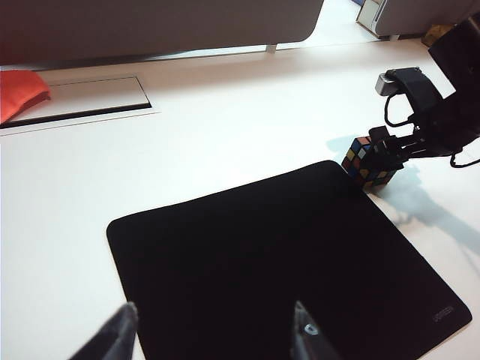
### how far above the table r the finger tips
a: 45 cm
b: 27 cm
b

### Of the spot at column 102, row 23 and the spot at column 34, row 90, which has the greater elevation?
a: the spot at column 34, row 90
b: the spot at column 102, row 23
b

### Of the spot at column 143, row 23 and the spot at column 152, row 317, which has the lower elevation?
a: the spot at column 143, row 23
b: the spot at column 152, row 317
b

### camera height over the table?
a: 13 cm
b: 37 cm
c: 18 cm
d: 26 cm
b

